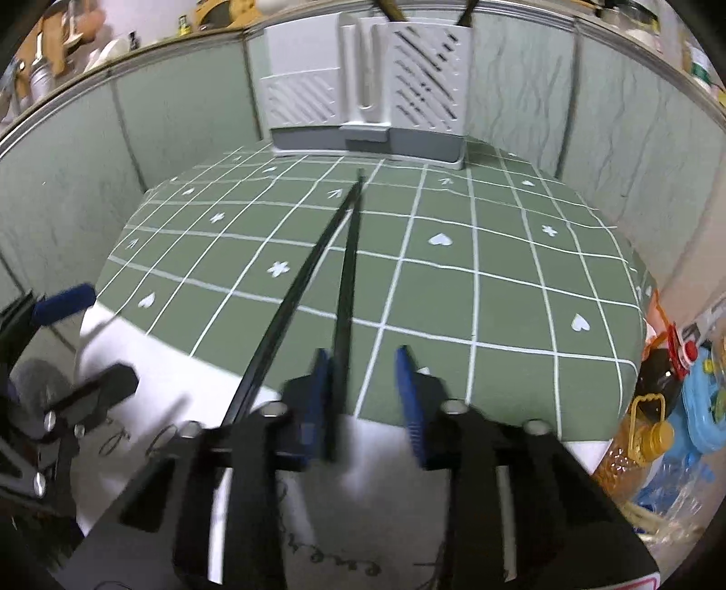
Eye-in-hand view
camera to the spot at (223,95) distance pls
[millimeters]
Approx. 624 mm.
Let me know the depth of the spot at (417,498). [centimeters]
Approx. 8.3 cm.
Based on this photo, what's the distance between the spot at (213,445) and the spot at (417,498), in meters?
Approx. 0.076 m.
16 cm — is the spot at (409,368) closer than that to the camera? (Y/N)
Y.
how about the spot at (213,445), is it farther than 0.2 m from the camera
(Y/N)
N.
